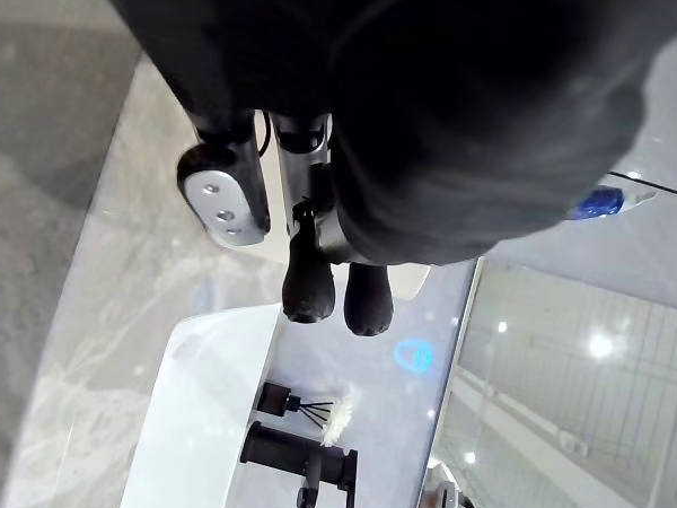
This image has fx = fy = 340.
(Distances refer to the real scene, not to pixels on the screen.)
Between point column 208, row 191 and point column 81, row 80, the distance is 5 centimeters.
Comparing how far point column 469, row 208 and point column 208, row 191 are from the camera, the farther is point column 208, row 191.
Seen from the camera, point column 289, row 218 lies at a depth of 12 centimeters.
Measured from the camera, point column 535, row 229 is 7 centimeters away.
